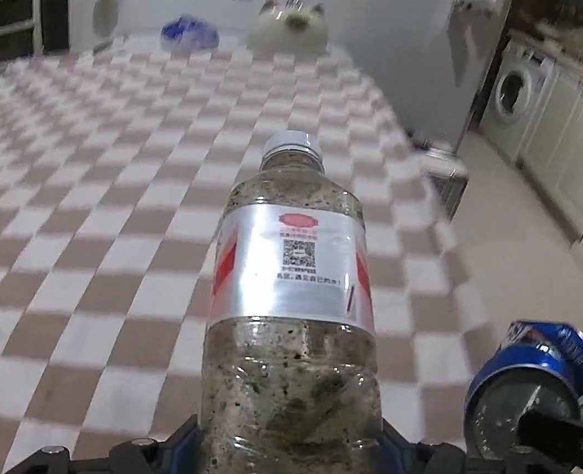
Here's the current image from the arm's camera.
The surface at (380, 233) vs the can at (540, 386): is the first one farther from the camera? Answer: yes
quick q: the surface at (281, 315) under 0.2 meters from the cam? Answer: yes
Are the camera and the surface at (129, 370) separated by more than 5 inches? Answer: yes
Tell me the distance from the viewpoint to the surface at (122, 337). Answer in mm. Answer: approximately 235 millimeters
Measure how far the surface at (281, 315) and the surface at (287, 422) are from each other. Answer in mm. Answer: approximately 33 millimeters
